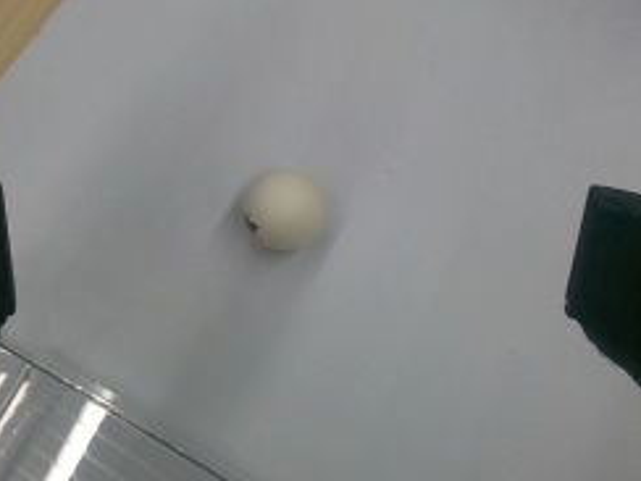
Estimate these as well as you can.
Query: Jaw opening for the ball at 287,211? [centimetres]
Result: Probably around 4.6 cm.
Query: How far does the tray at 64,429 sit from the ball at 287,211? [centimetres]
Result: 15.3 cm or so.
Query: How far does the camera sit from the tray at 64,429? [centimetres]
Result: The tray at 64,429 sits about 27.8 cm away.
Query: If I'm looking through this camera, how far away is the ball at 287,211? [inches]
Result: About 10.8 in.
